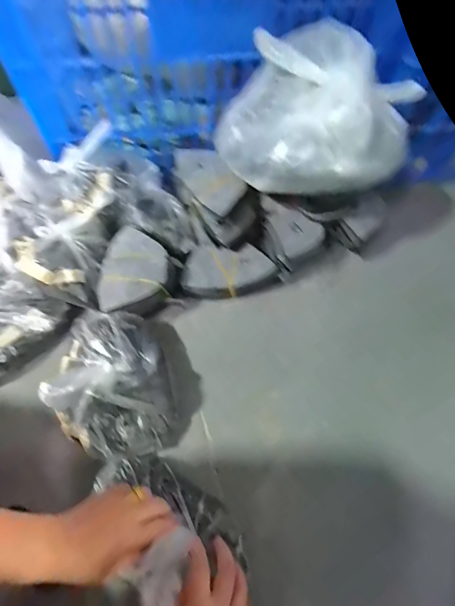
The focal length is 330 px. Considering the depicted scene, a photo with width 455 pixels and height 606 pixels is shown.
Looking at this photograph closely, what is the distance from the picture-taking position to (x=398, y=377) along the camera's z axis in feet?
2.088

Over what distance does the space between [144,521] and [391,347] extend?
525mm

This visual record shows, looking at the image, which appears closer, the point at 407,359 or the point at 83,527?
the point at 83,527

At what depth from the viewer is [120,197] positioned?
576 mm

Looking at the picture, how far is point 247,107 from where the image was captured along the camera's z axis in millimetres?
510

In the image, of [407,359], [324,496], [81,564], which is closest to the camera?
[81,564]

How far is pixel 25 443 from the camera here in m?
0.490

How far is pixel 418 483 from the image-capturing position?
0.535 meters

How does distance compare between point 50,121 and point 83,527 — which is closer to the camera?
point 83,527

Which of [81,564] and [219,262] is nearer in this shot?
[81,564]

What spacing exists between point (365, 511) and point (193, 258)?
0.509 meters

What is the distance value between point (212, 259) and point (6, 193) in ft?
1.331

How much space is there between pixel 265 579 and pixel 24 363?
19.86 inches

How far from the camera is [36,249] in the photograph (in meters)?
0.531

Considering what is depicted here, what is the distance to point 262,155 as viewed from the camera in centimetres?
50.5

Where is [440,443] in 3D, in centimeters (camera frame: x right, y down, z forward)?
(35.4, 23.5, 55.7)

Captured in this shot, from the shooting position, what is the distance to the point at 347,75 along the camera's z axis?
0.445m

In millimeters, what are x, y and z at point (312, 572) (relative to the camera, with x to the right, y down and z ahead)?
(127, 403, 500)

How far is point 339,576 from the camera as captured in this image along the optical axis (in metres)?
0.484

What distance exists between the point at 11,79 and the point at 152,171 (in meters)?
0.274

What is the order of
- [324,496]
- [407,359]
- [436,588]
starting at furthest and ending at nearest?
[407,359] > [324,496] > [436,588]

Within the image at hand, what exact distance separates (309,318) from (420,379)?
22.8 cm

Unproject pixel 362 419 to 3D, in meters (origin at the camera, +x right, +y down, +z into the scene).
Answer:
(0.254, 0.218, 0.627)
